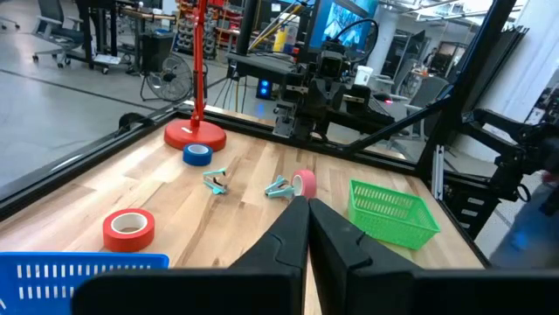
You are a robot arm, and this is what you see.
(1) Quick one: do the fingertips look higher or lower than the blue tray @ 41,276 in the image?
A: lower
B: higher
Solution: B
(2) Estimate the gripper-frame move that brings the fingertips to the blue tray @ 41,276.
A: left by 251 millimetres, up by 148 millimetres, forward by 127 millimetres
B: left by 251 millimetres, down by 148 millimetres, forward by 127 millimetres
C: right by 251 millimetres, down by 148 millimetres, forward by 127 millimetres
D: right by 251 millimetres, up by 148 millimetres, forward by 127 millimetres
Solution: B
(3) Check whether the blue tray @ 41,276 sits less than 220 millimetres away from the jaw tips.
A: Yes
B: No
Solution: B
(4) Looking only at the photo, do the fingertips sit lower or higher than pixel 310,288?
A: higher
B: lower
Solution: A
